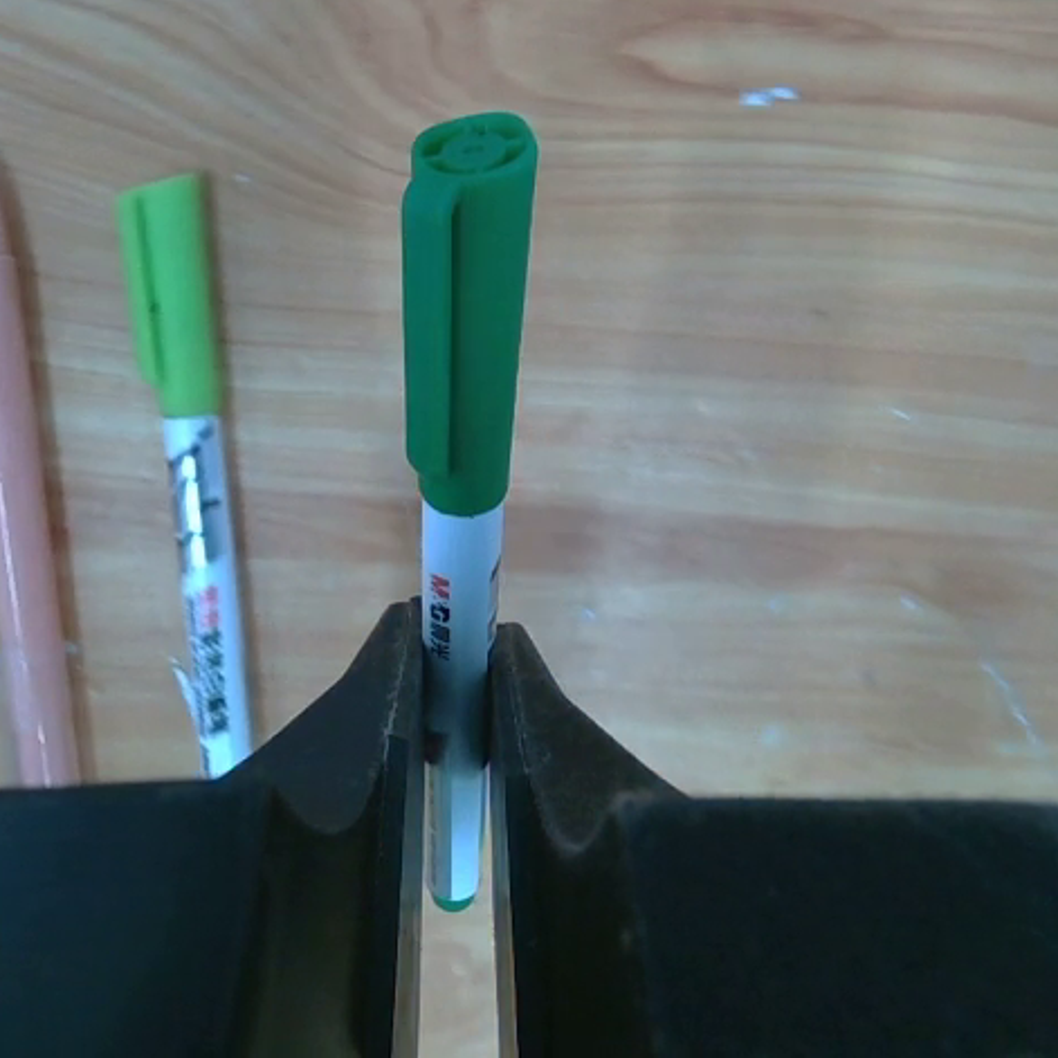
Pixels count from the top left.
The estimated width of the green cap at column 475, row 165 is 11 mm.
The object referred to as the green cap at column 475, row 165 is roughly 42 mm long.
